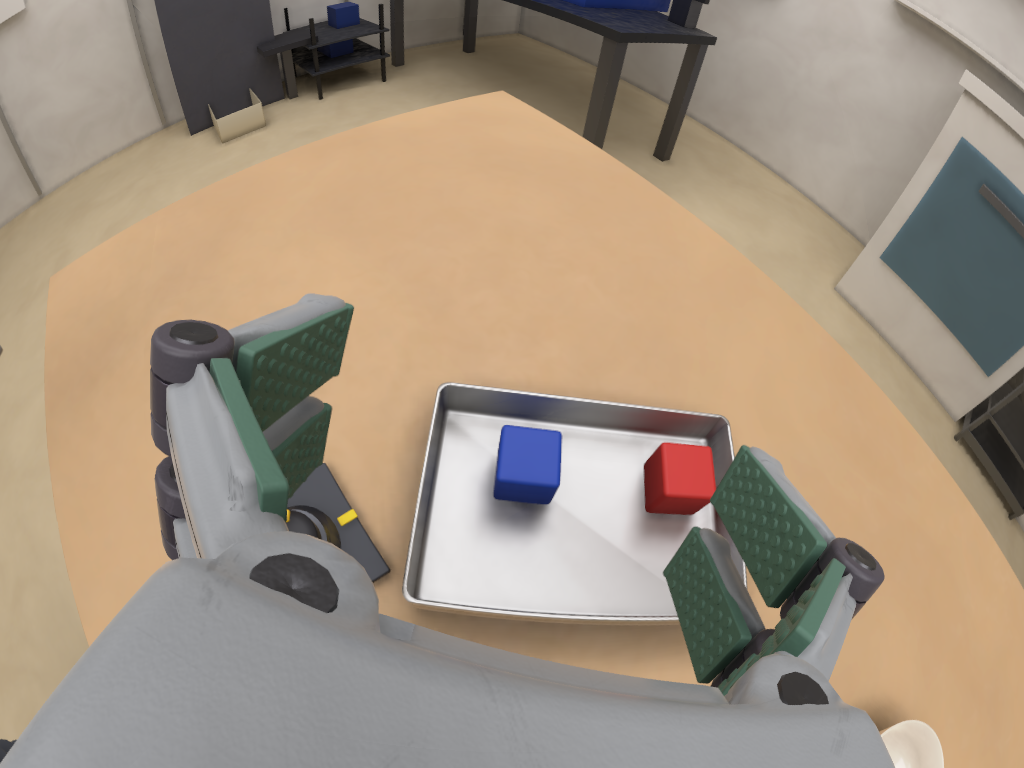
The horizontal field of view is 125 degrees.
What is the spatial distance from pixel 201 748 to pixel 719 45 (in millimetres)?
3271

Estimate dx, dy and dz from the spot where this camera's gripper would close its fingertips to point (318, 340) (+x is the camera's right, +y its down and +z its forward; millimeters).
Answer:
(-48, -30, -27)

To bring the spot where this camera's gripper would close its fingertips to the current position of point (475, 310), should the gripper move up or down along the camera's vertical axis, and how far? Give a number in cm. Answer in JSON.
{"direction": "up", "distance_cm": 9.8}

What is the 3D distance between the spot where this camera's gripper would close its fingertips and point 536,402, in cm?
26.7

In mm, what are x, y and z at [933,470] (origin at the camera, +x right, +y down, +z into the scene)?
(555, 114, 433)

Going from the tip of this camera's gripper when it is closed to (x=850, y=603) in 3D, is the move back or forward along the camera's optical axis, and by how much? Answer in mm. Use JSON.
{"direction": "back", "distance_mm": 59}

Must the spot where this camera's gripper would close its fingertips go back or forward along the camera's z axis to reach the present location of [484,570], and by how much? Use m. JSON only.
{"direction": "forward", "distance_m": 0.216}

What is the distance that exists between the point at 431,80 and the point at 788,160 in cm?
229.1

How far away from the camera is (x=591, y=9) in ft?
5.031

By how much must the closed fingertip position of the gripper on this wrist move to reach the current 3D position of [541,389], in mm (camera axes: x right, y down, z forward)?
(24, -15, 315)

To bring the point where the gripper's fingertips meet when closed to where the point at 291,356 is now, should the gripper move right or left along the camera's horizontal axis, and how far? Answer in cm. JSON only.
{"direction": "left", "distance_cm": 4.9}

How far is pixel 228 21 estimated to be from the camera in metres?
1.734

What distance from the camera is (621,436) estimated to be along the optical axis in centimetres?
41.9

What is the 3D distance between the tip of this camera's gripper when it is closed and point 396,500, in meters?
0.274

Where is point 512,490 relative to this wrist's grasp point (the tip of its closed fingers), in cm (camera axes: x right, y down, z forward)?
(-0.4, 6.1, 22.4)

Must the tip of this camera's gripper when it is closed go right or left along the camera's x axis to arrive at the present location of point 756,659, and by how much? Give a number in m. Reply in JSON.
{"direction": "right", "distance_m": 0.037}

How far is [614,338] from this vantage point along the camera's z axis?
48.6 centimetres

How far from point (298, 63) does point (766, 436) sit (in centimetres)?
324.3

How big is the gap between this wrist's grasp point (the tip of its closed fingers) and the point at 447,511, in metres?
0.260

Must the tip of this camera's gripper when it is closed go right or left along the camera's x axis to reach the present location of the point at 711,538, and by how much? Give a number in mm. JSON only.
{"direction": "right", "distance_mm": 55}
